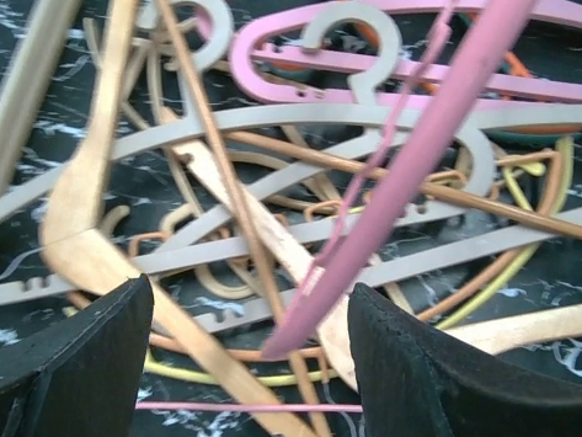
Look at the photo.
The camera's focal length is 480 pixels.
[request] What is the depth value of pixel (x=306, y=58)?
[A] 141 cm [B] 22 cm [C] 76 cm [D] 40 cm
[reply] D
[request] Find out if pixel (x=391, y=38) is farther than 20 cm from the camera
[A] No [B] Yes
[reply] B
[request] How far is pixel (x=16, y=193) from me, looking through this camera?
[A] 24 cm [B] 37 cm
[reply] B
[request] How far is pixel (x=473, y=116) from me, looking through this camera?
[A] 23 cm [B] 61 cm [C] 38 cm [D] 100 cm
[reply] C
